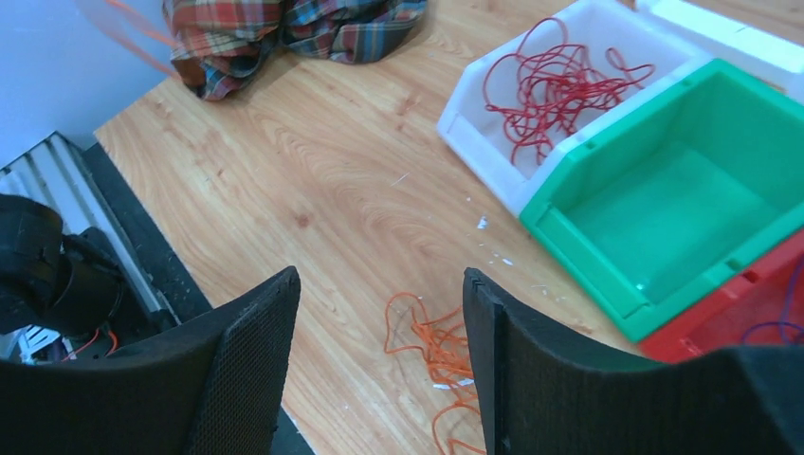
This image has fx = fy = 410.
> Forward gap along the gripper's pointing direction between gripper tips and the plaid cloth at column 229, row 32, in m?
0.372 metres
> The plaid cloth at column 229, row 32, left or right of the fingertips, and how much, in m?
0.183 metres left
